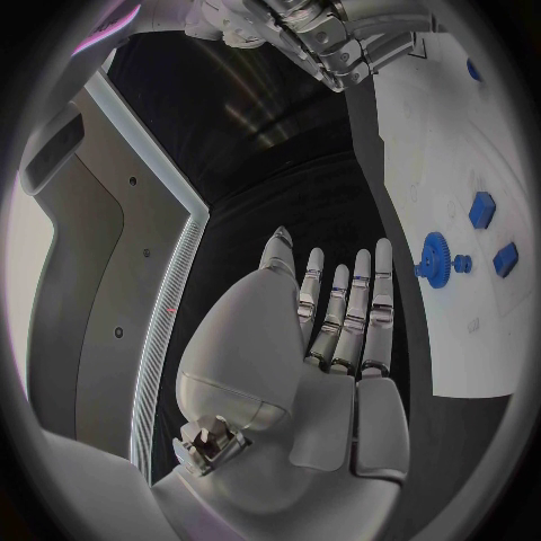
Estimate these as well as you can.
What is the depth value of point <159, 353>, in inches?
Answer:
Estimated at 51.3 in.
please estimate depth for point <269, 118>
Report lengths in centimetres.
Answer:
Its depth is about 90.7 cm.
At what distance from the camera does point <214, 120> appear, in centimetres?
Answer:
100.3 cm from the camera.
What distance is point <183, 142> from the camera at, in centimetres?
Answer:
Estimated at 125.0 cm.
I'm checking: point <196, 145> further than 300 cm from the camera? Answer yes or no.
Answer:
no
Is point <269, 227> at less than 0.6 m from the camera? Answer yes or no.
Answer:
no
